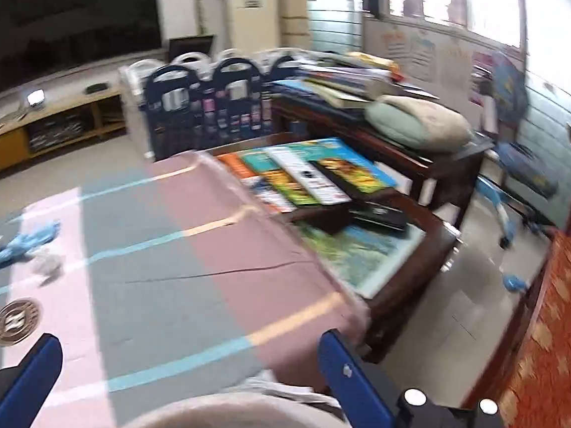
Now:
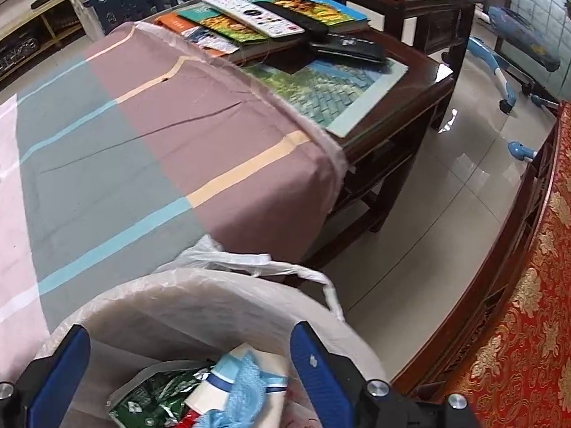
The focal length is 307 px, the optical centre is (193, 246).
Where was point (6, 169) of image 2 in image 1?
[70, 263]
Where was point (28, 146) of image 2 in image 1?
[97, 249]
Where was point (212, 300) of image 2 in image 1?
[264, 417]
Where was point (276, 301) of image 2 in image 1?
[313, 421]
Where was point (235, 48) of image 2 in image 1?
[290, 208]
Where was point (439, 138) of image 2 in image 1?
[440, 280]
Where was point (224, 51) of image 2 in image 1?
[280, 208]
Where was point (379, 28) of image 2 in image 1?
[405, 192]
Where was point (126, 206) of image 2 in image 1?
[196, 333]
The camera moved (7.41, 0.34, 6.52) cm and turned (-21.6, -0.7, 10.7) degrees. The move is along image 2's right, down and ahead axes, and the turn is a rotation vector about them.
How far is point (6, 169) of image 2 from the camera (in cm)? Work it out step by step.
Same point in image 1: (70, 263)
Lens distortion: too large to triangulate
Estimated depth ≈ 36.4 cm
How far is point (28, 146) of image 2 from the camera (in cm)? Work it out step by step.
Same point in image 1: (97, 249)
Lens distortion: too large to triangulate
Estimated depth ≈ 37.2 cm
